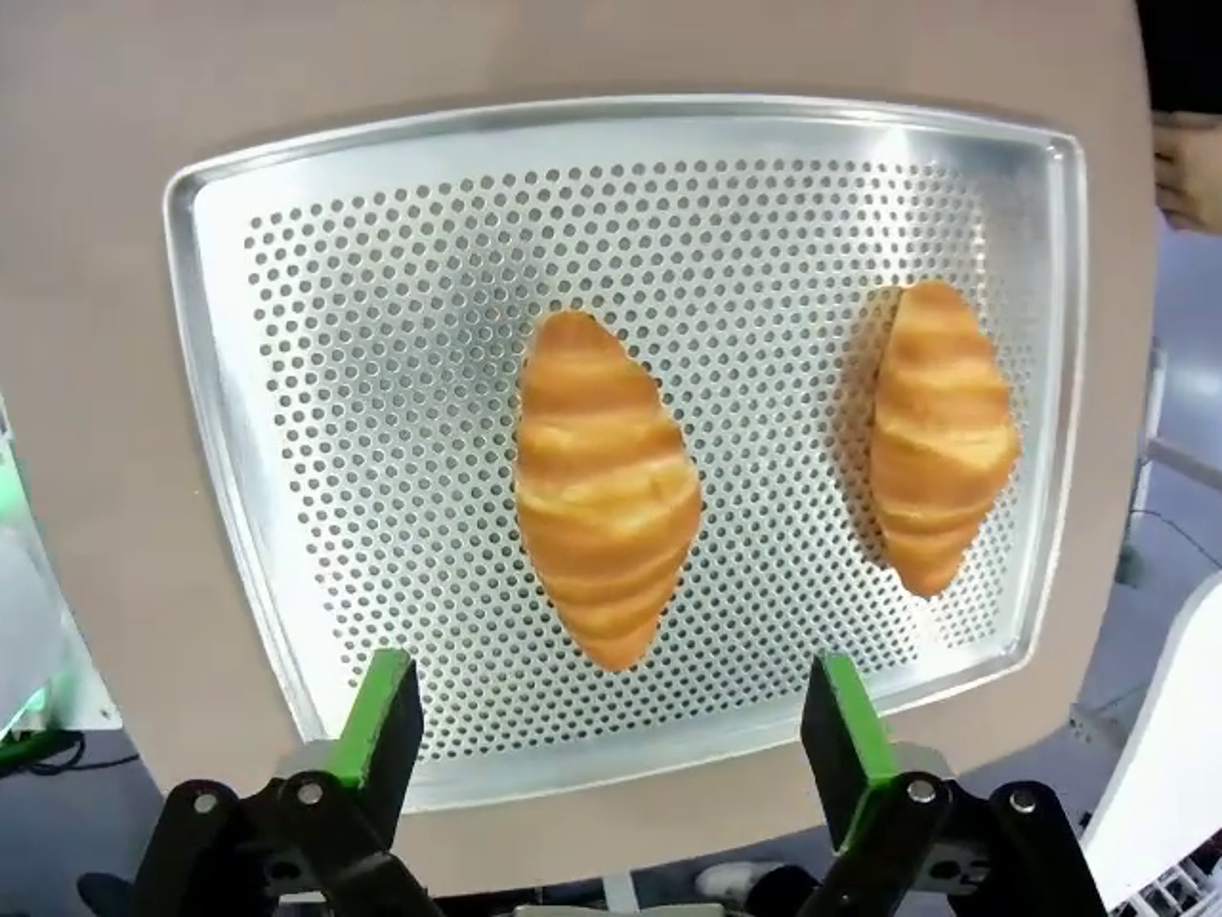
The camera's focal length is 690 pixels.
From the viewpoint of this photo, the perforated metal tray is 239 millimetres away.
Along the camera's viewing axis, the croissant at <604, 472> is 233 millimetres out.
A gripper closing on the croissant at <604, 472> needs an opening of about 67 millimetres.
